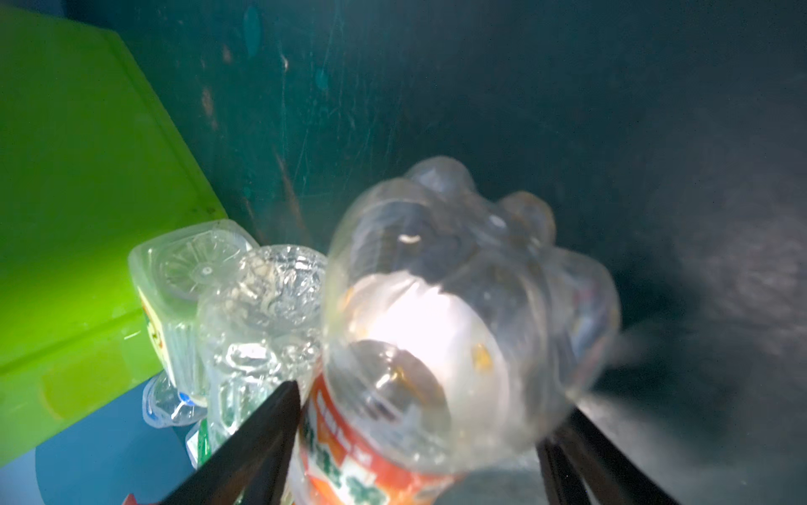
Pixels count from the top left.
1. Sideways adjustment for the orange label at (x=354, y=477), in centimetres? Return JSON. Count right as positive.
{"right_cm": -1.2}
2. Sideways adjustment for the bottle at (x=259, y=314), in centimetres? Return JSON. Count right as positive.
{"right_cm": -5.4}
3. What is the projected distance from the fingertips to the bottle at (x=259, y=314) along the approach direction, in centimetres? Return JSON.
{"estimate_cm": 2.3}
